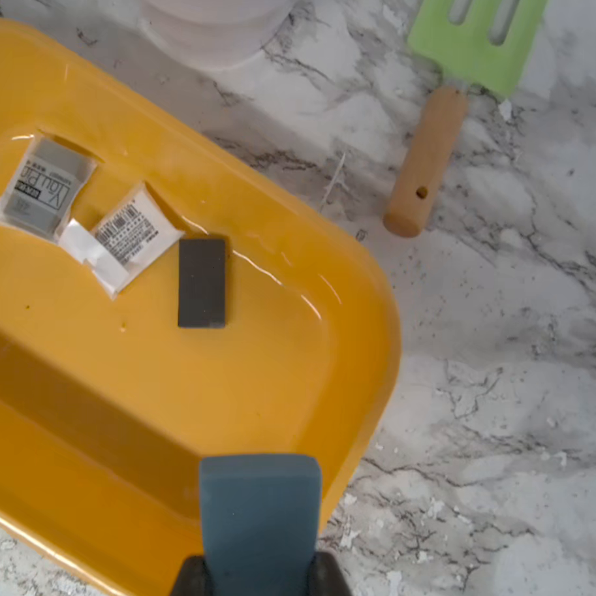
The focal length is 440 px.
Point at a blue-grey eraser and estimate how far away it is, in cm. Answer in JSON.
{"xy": [260, 521], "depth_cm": 8.5}
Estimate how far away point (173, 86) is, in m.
0.25
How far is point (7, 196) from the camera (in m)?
0.23
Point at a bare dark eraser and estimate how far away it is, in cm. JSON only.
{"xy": [203, 281], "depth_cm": 23.5}
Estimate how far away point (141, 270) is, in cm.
23.5
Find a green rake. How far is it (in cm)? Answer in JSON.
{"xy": [479, 18], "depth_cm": 26.2}
